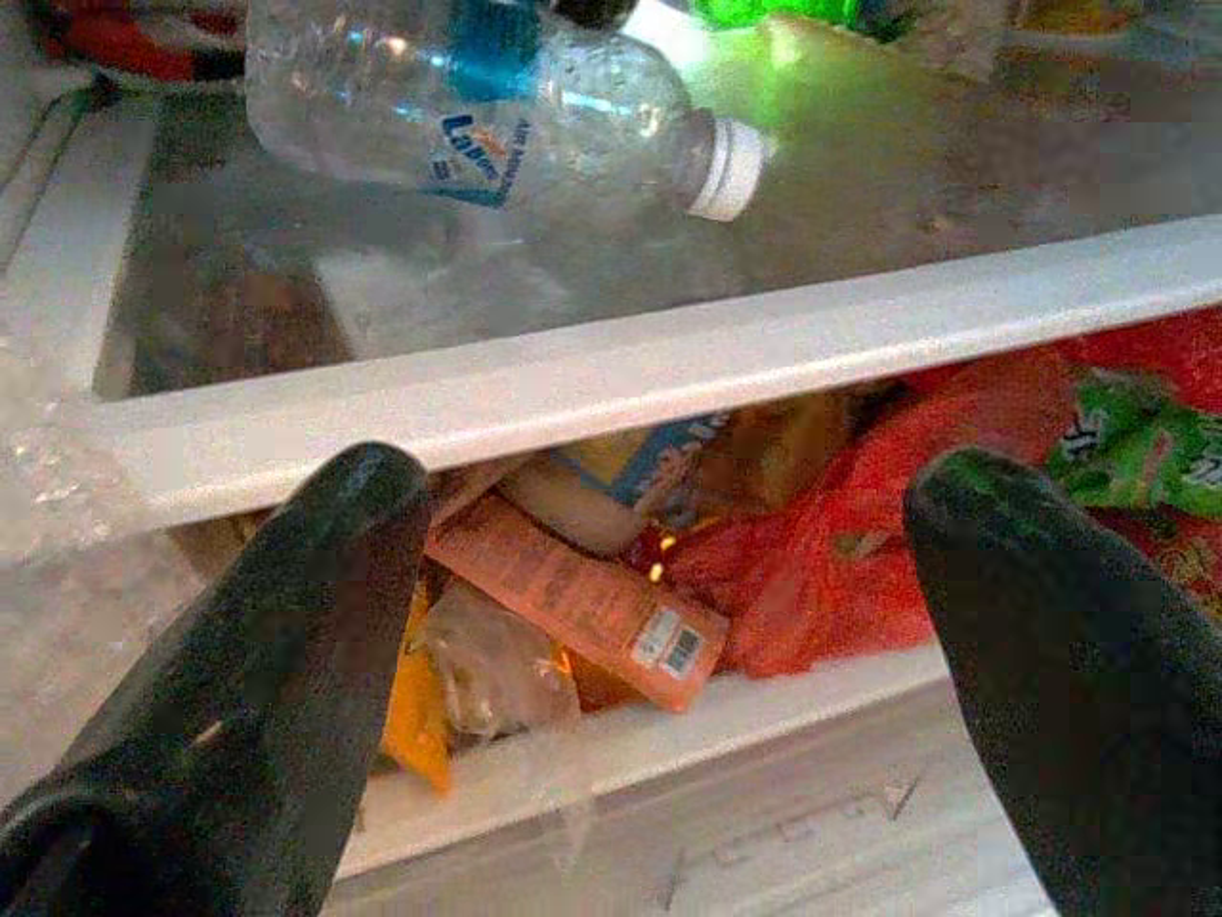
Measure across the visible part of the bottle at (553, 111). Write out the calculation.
Physical size ≈ 14.9 cm
Endpoints: (247, 69), (761, 140)
Size in pixels = sqrt((761 - 247)^2 + (140 - 69)^2) = 519 px
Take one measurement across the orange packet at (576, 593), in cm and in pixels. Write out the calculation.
Physical size ≈ 4.0 cm
Endpoints: (551, 634), (597, 559)
Size in pixels = sqrt((597 - 551)^2 + (634 - 559)^2) = 88 px
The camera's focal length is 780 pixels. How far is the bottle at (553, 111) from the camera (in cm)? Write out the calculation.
Distance = focal length * physical size / size in pixels = 780 * 14.9 / 519 = 22.4 cm
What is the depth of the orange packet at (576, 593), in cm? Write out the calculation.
Distance = focal length * physical size / size in pixels = 780 * 4.0 / 88 = 35.5 cm
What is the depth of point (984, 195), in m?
0.321
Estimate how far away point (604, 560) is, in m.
0.368
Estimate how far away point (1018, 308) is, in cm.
22.5
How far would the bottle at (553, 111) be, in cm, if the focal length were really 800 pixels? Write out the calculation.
Distance = focal length * physical size / size in pixels = 800 * 14.9 / 519 = 23.0 cm
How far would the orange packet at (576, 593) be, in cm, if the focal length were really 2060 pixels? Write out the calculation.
Distance = focal length * physical size / size in pixels = 2060 * 4.0 / 88 = 93.6 cm
